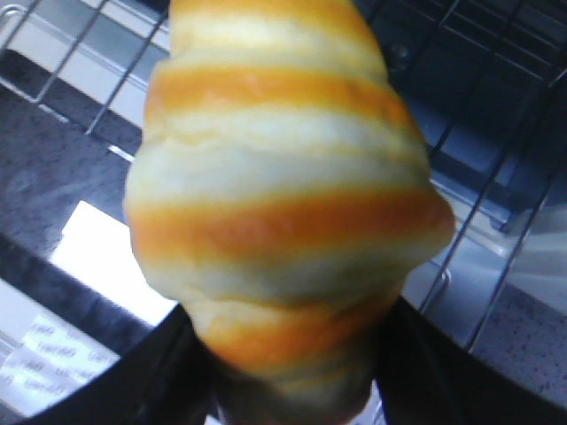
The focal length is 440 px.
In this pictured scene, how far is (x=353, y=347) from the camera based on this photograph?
0.088 metres

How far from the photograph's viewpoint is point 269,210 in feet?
0.235

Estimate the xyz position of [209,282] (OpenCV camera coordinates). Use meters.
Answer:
(-0.012, 0.014, 0.076)

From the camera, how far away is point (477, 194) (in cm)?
19.4

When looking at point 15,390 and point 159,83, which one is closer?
point 159,83

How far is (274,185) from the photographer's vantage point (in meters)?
0.072

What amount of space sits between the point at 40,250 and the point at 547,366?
10.57 inches

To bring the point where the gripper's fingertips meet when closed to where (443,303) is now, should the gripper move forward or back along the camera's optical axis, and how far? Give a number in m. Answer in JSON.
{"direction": "forward", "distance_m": 0.074}

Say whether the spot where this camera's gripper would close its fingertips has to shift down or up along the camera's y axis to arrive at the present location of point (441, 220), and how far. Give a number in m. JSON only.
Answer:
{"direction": "up", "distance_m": 0.028}

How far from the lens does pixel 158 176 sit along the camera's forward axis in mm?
78

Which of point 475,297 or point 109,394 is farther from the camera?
point 475,297

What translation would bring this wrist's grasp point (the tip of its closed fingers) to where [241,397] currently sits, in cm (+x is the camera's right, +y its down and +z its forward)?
(-1.1, 0.7, -2.9)

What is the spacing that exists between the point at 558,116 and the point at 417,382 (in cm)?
18.2

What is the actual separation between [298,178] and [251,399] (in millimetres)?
46

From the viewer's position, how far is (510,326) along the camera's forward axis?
0.230 metres

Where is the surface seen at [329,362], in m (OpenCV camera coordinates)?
(0.009, 0.031, 0.084)

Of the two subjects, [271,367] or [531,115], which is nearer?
[271,367]

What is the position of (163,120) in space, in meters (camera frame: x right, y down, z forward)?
(-0.022, -0.015, 0.083)

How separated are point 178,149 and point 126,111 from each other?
13.4 centimetres

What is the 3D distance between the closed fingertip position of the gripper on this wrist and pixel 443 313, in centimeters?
10.1

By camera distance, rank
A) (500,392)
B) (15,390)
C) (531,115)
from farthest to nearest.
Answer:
1. (531,115)
2. (15,390)
3. (500,392)

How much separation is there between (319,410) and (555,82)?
201mm

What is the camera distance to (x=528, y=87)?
0.211 m

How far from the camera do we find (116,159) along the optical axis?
234 mm

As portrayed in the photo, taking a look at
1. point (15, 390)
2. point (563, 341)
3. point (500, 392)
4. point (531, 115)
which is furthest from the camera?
point (563, 341)

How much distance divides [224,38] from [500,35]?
18.0cm

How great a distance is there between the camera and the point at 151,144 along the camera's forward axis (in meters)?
0.083
